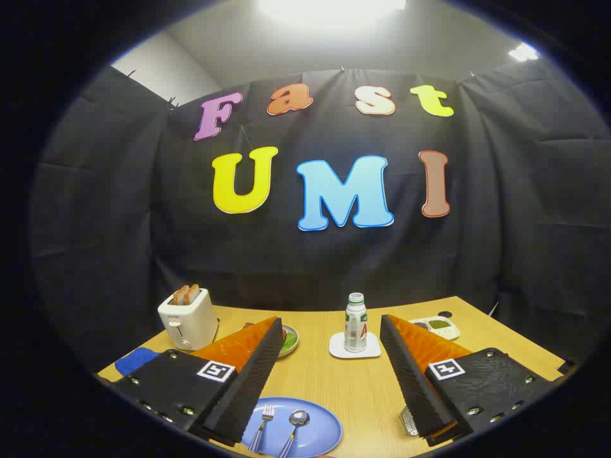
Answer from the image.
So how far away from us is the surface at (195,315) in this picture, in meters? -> The depth is 0.463 m.
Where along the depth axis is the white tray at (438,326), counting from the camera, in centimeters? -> Depth: 46.3 cm.
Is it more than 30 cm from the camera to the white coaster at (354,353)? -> yep
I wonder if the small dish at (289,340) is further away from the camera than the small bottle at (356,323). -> yep
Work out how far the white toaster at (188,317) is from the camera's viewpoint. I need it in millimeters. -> The white toaster at (188,317) sits about 445 mm away.
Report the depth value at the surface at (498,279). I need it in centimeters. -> Close to 65.4 cm.
